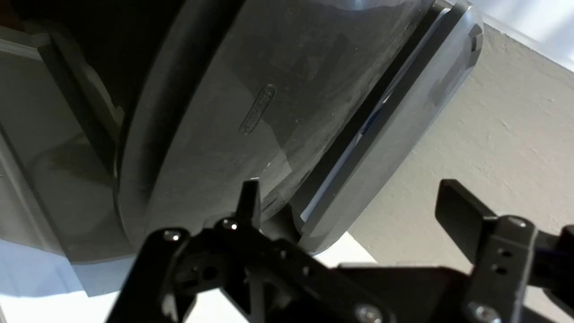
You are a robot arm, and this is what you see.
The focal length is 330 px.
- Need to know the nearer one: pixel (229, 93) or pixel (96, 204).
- Pixel (229, 93)
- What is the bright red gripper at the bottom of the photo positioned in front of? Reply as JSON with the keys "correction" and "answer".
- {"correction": "The gripper is black, not bright red.", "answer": "Dark grey, glossy panel-like surfaces and a beige wall-like surface"}
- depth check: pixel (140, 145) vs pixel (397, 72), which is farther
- Pixel (397, 72)
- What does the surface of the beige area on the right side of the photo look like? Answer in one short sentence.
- It has a slightly rough, uneven texture, like a painted wall.
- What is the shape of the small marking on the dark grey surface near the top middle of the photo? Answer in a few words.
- A thin, elongated rounded outline
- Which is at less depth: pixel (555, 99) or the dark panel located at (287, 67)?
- The dark panel located at (287, 67)
